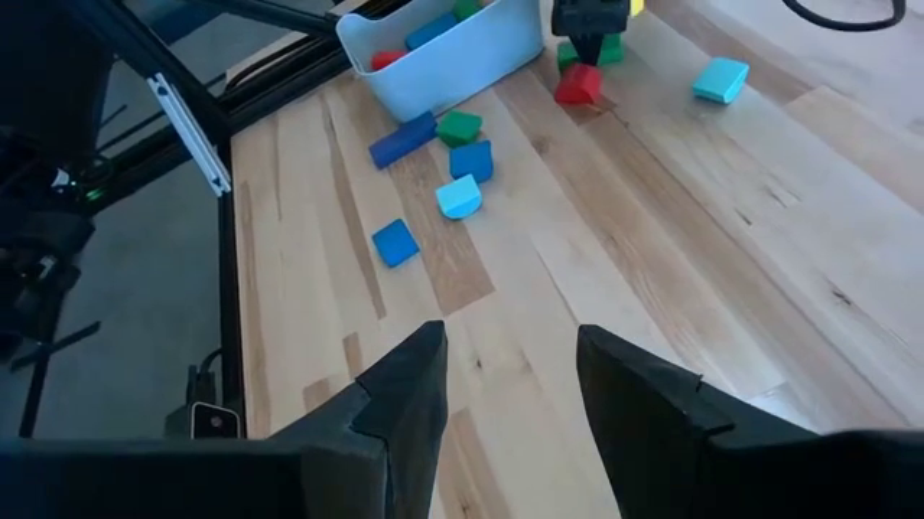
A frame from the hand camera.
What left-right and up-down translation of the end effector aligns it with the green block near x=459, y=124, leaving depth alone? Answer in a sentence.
I'd say 19 millimeters left and 22 millimeters up.
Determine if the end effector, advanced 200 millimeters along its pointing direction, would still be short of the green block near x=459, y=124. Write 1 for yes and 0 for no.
1
